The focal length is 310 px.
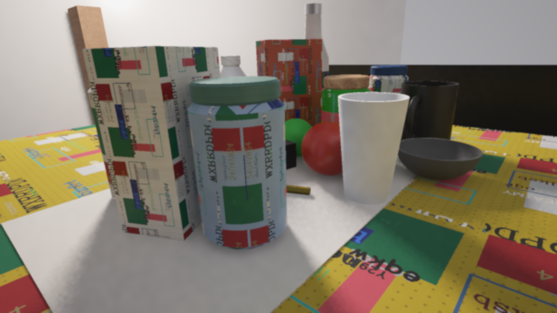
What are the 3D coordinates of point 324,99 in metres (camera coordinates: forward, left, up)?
(0.422, -0.063, 0.079)

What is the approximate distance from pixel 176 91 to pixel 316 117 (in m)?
0.31

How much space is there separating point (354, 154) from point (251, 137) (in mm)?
126

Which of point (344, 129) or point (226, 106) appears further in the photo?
point (344, 129)

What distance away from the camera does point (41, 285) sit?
8.39 inches

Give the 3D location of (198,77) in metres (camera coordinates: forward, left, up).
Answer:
(0.266, 0.069, 0.068)

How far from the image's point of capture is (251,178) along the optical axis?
221 millimetres

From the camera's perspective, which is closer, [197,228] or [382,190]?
[197,228]

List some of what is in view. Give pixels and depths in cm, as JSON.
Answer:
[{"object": "jar", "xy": [239, 159], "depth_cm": 21.4}, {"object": "mug", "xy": [429, 108], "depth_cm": 43.2}, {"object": "cup", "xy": [370, 143], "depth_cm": 28.3}, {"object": "box", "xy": [150, 132], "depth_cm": 23.2}]

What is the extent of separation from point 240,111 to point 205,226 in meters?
0.10

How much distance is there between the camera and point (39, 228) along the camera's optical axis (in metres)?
0.28

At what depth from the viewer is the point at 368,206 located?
30.6cm

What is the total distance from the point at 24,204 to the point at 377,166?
1.247ft

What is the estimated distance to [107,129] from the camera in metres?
0.24

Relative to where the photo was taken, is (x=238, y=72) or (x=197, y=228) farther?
(x=238, y=72)

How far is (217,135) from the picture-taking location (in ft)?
0.69

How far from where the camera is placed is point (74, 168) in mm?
443

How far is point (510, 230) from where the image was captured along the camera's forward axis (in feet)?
0.86
